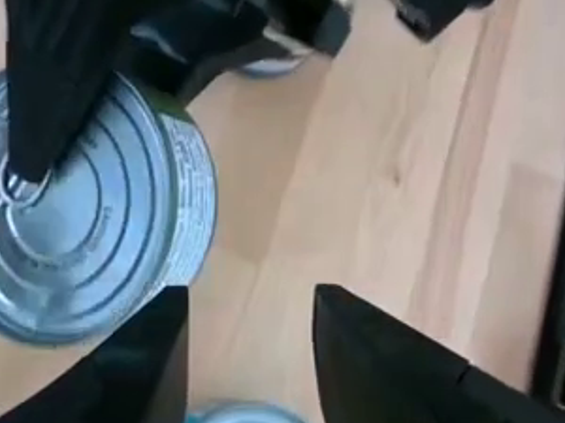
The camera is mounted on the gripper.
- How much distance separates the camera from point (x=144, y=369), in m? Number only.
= 0.070
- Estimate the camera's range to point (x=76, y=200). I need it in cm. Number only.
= 16.5
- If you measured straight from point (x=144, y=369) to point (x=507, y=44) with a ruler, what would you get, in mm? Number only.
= 434
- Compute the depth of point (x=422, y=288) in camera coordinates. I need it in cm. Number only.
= 38.1
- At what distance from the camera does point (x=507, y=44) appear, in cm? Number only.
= 44.8
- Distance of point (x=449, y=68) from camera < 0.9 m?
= Yep
